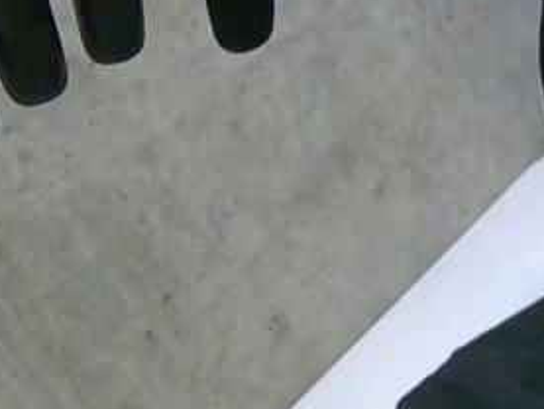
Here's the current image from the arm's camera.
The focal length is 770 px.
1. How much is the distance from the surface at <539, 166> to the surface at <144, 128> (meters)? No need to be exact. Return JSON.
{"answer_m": 0.49}
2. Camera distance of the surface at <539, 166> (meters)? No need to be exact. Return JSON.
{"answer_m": 0.96}
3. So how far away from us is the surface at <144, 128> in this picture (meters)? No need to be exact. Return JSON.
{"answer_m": 0.76}
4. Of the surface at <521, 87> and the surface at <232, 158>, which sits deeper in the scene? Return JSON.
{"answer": "surface at <521, 87>"}
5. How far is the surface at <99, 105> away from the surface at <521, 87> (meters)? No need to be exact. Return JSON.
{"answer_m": 0.55}
